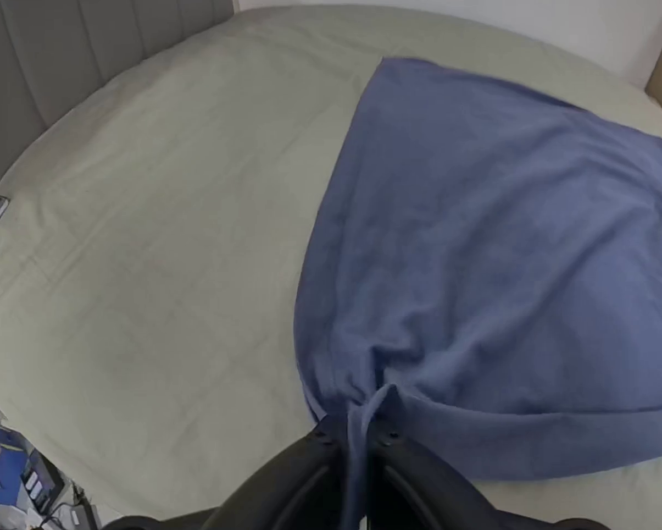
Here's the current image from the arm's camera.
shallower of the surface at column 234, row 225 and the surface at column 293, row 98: surface at column 234, row 225
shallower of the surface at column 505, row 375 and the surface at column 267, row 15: surface at column 505, row 375
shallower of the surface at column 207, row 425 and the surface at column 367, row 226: surface at column 207, row 425
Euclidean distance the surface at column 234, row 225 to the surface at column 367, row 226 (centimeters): 9
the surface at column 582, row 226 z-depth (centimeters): 19
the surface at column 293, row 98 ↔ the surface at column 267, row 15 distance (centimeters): 69
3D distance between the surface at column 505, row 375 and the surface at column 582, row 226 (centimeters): 15
